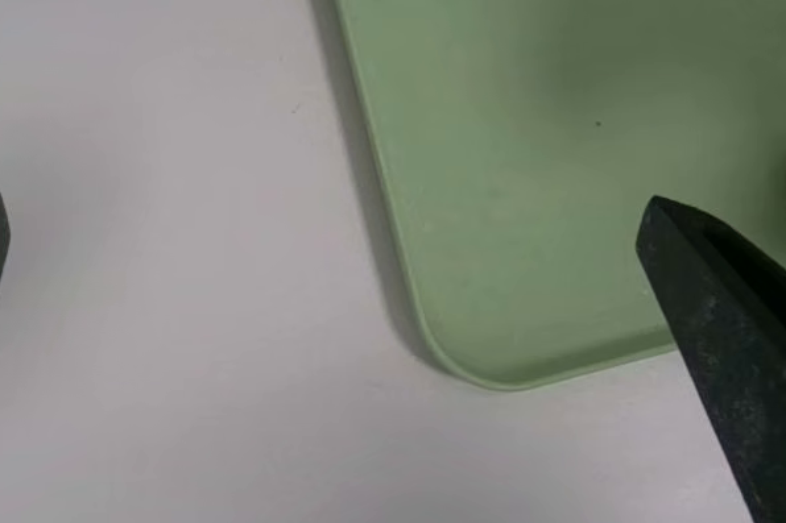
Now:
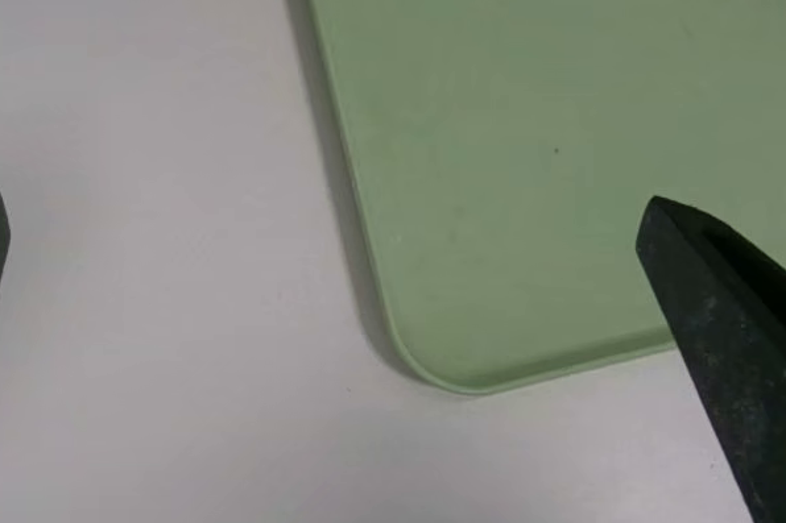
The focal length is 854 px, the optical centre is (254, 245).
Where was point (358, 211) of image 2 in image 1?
[383, 194]
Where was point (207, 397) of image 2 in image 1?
[227, 394]
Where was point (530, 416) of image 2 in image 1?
[569, 409]
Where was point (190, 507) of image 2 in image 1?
[212, 508]
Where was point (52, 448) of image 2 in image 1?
[67, 449]
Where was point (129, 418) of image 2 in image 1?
[147, 417]
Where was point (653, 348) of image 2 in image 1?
hidden
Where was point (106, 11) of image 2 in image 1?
out of view
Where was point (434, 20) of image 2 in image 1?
out of view
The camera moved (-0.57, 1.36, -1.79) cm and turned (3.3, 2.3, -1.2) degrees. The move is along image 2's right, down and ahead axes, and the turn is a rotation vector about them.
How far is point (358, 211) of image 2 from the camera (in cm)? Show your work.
In image 1: (383, 194)
Lens distortion: small
Corrected for the turn = (383, 194) rotated by (-3.3, -2.3, 1.2) degrees = (348, 246)
Shift in y = 246 − 211 = 35 px
Pixels from centre = 246 − 245 = 1 px
Depth = (focal length × move down − pixels from centre × move ahead) / shift = (854 × 1.36 − 1 × (-1.79)) / 35 = (1161.44 − (-1.79)) / 35 = 1163.23 / 35 = 33.2 cm
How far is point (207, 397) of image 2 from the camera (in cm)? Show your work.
In image 1: (227, 394)
Lens distortion: small
Corrected for the turn = (227, 394) rotated by (-3.3, -2.3, 1.2) degrees = (188, 445)
Shift in y = 445 − 397 = 48 px
Pixels from centre = 445 − 245 = 200 px
Depth = (focal length × move down − pixels from centre × move ahead) / shift = (854 × 1.36 − 200 × (-1.79)) / 48 = (1161.44 − (-358)) / 48 = 1519.44 / 48 = 31.7 cm
